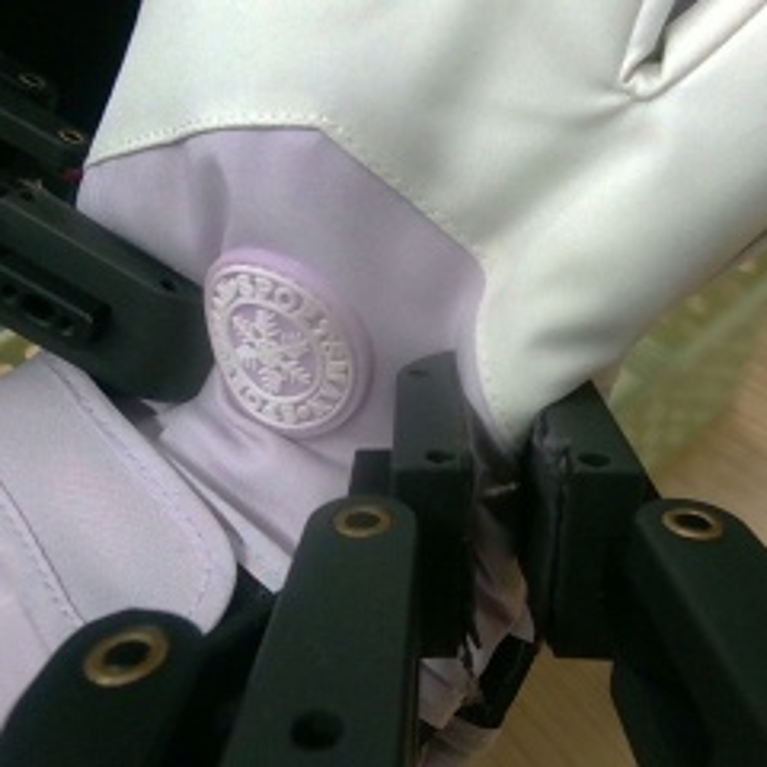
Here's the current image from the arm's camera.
depth to the round embossed badge: 4.0 inches
the round embossed badge width (real): 1.2 inches
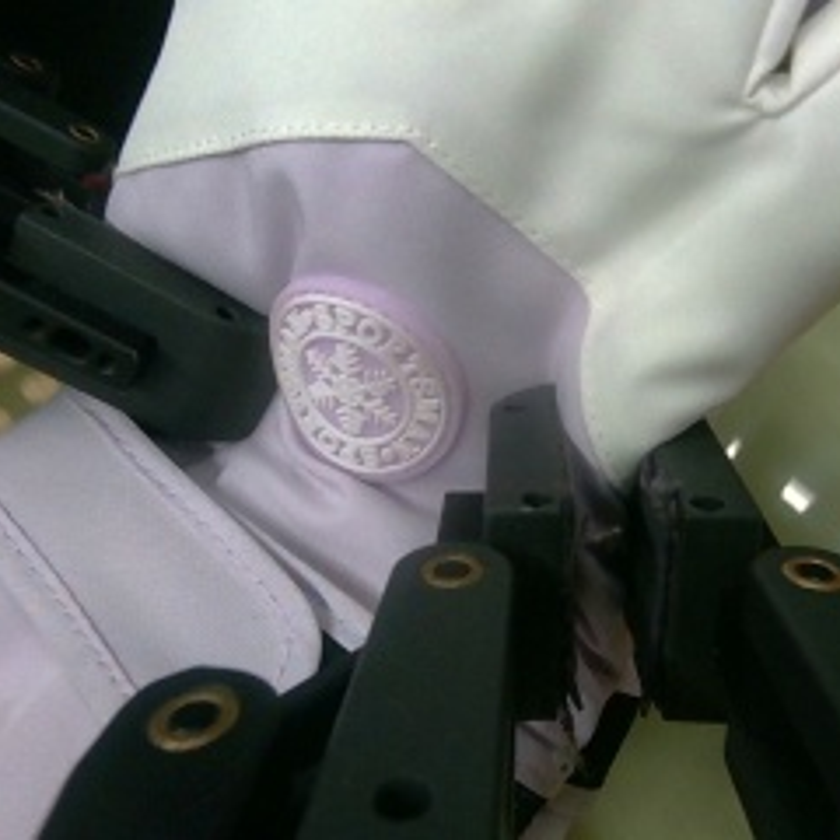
depth to the round embossed badge: 3.8 inches
